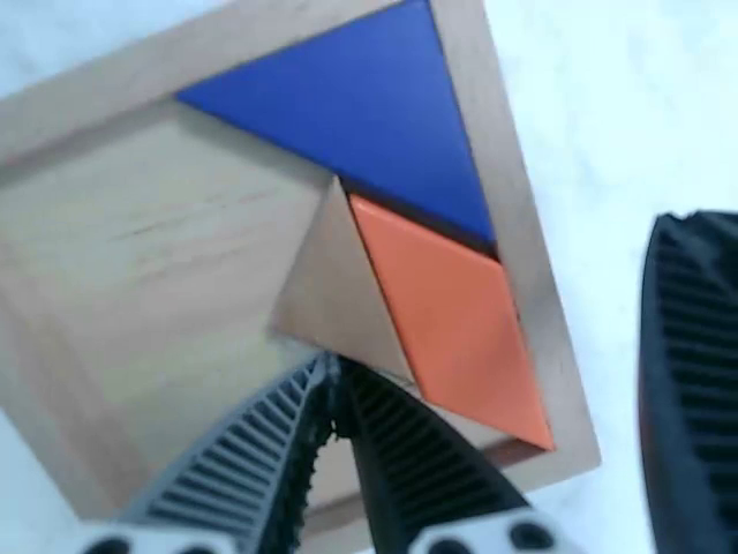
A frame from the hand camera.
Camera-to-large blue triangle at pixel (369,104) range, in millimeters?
96 mm.
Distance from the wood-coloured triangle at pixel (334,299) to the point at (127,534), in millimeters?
53 mm.
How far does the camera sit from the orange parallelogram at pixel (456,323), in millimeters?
109 mm.
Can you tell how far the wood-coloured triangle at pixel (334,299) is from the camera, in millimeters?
106 mm.
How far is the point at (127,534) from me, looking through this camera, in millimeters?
69 mm.
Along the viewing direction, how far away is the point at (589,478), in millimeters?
133 mm.
